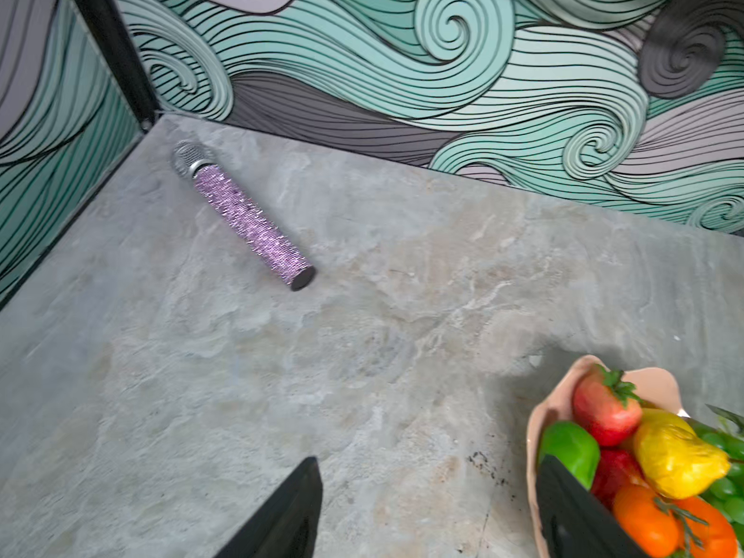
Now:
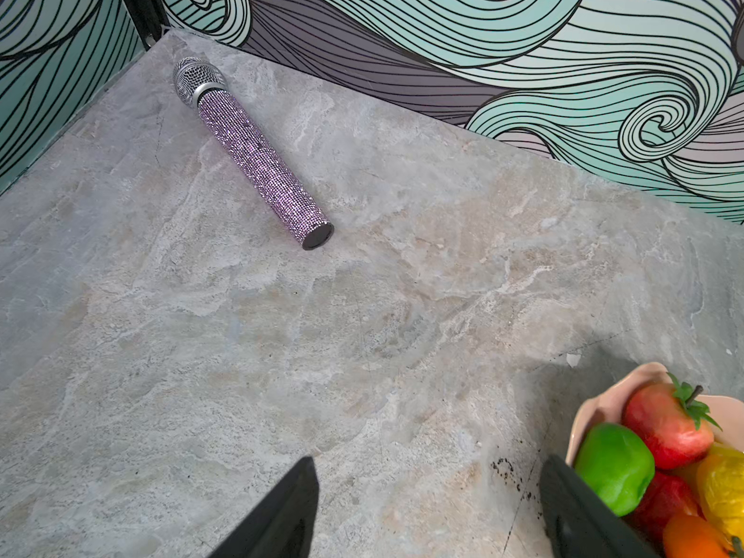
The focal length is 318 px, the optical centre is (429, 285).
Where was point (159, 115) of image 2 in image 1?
[159, 190]
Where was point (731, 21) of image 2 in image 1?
[633, 64]
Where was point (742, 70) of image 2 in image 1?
[652, 99]
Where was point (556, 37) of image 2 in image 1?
[494, 88]
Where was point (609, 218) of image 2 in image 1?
[562, 232]
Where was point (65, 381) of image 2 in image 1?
[97, 425]
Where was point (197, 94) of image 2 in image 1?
[192, 170]
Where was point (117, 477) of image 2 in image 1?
[146, 500]
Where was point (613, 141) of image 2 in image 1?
[558, 165]
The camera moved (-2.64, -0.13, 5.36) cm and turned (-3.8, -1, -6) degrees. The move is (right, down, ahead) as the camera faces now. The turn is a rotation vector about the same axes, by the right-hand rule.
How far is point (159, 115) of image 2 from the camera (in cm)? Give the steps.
Same point in image 1: (159, 190)
Lens distortion: small, but non-square pixels can throw off triangulation
Estimated depth ≈ 35.0 cm
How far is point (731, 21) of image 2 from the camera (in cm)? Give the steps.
Same point in image 1: (633, 64)
Lens distortion: small, but non-square pixels can throw off triangulation
Estimated depth ≈ 37.4 cm
